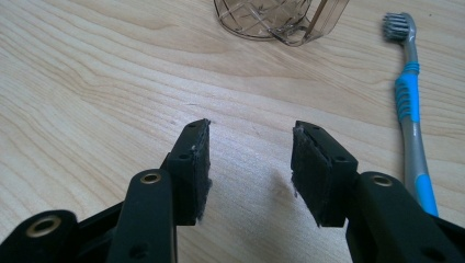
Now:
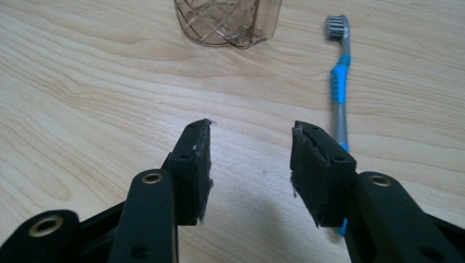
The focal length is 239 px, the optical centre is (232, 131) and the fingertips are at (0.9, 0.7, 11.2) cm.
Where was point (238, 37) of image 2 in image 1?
[286, 31]
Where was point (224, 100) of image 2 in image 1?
[269, 106]
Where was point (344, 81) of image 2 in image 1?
[417, 94]
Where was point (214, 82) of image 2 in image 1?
[257, 83]
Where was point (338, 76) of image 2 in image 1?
[408, 87]
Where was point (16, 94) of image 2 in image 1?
[22, 82]
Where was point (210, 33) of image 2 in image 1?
[253, 24]
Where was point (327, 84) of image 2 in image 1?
[390, 95]
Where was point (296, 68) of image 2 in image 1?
[352, 73]
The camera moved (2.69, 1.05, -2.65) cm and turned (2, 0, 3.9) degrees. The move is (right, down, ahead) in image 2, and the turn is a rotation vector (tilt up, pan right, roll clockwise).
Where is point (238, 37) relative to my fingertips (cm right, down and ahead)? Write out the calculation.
Match in image 1: (286, 31)
Lens distortion: small
With the camera's turn undone = (286, 31) rotated by (-2, 0, -3.9) degrees = (279, 37)
Parallax in x = 279 - 238 = 41 px
Pixels from centre = 279 - 232 = 47 px
Depth = (focal length * move right - pixels from centre * move ahead) / parallax = (239 * 2.69 - 47 * (-2.65)) / 41 = (642.91 - (-124.55)) / 41 = 767.46 / 41 = 18.7 cm
Right of the camera = (x - centre x) * depth / focal length = (238 - 232) * 18.7 / 239 = 0.5 cm
Down from the camera = (y - centre y) * depth / focal length = (37 - 131) * 18.7 / 239 = -7.4 cm
Offset = (right, down, depth) - fingertips = (0.5, -7.4, 18.7) - (0.9, 0.7, 11.2) = (-0.4, -8.1, 7.5) cm
Would the fingertips close on that exact spot? no
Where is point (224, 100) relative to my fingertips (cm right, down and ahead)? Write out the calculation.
Match in image 1: (269, 106)
Lens distortion: small
With the camera's turn undone = (269, 106) rotated by (-2, 0, -3.9) degrees = (267, 112)
Parallax in x = 267 - 224 = 43 px
Pixels from centre = 267 - 232 = 35 px
Depth = (focal length * move right - pixels from centre * move ahead) / parallax = (239 * 2.69 - 35 * (-2.65)) / 43 = (642.91 - (-92.75)) / 43 = 735.66 / 43 = 17.1 cm
Right of the camera = (x - centre x) * depth / focal length = (224 - 232) * 17.1 / 239 = -0.6 cm
Down from the camera = (y - centre y) * depth / focal length = (100 - 131) * 17.1 / 239 = -2.2 cm
Offset = (right, down, depth) - fingertips = (-0.6, -2.2, 17.1) - (0.9, 0.7, 11.2) = (-1.5, -2.9, 5.9) cm
Would the fingertips close on that exact spot? no
